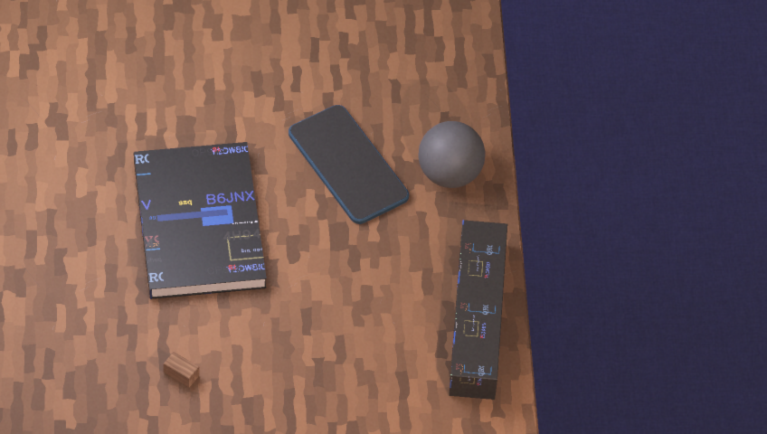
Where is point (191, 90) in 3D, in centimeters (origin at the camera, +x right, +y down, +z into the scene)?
(-20.5, -13.5, 356.4)

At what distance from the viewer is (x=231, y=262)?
3.416 meters

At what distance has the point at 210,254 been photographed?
3.421 meters

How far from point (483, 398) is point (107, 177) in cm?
47.1

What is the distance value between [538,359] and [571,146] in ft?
1.126

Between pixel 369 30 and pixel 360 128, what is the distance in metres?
0.140

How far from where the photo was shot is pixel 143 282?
11.219 ft

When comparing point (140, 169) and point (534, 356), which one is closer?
point (140, 169)

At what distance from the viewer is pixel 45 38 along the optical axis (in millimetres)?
3597

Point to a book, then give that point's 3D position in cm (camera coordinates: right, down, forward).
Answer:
[199, 221], at (-19.0, 0.4, 344.4)

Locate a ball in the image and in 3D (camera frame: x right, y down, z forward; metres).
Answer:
(451,154), at (0.071, -0.065, 3.451)

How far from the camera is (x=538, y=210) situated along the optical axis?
4382mm

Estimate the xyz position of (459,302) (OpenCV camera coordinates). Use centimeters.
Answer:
(7.6, 8.6, 337.5)

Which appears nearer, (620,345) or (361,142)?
(361,142)

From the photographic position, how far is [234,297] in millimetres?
3414

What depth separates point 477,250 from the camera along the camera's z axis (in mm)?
3412

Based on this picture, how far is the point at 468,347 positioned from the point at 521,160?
1.108 metres

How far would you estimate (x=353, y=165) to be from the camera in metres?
3.505
